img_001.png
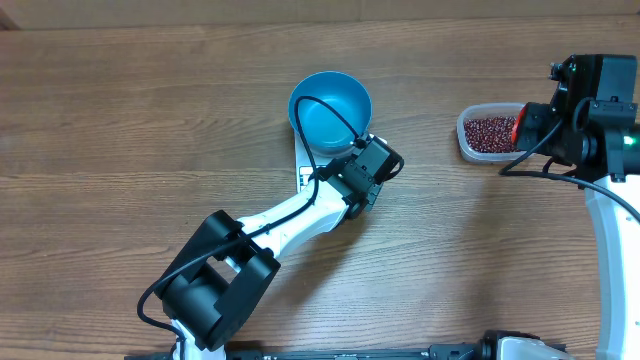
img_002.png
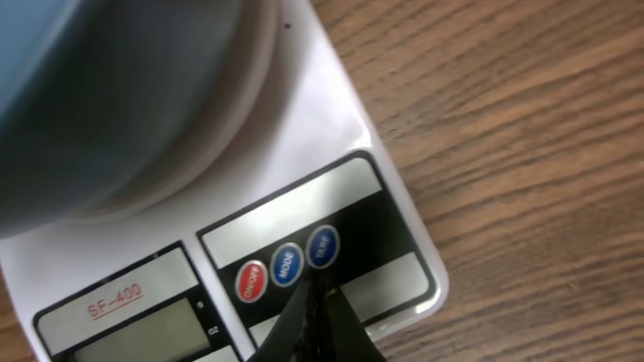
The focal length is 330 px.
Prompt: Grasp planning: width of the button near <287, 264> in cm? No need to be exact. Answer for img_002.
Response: ~1cm.

